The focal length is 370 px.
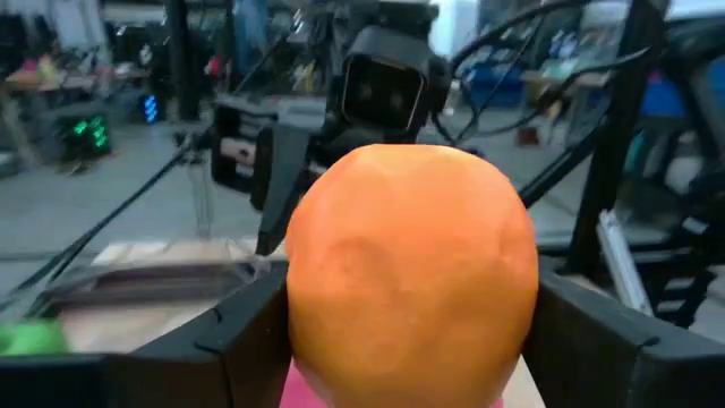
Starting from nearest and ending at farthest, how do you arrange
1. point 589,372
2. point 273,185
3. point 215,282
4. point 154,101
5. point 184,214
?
1. point 589,372
2. point 273,185
3. point 215,282
4. point 184,214
5. point 154,101

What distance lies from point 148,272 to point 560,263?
59.0 cm

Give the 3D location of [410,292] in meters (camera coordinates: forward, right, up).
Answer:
(0.071, 0.009, -0.016)

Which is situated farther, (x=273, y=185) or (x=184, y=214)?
(x=184, y=214)

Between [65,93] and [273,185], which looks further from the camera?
[65,93]

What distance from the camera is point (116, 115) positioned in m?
4.421

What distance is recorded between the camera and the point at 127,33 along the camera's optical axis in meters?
4.160

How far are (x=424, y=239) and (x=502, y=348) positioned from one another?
2.9 centimetres

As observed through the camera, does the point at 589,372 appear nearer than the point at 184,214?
Yes

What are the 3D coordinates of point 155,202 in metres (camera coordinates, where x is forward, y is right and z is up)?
(2.844, -1.635, 0.044)

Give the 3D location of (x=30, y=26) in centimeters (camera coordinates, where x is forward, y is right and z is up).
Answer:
(358.3, -329.9, 178.3)

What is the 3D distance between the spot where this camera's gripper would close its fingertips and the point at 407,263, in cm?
3.9

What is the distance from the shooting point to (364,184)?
79 mm

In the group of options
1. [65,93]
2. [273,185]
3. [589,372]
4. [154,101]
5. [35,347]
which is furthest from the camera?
[154,101]

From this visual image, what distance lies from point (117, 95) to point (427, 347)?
539.0cm

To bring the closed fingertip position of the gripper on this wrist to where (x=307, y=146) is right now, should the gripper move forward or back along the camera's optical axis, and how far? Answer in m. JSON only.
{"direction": "forward", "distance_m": 0.093}

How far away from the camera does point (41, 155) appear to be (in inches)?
136.14

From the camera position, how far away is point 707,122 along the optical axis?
0.575 meters

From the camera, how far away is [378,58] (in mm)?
198

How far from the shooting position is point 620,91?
0.457 metres

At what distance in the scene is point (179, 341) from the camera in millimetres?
61

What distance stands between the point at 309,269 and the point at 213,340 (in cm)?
2.4

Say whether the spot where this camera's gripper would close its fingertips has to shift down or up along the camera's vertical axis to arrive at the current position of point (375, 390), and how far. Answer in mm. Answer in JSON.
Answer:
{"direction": "down", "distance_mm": 17}

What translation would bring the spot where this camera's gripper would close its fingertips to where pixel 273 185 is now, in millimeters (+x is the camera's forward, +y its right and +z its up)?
(68, -54, 30)

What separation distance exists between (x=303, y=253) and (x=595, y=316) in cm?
5.9

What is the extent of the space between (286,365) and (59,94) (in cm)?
499.0

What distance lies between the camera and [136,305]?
45.1cm
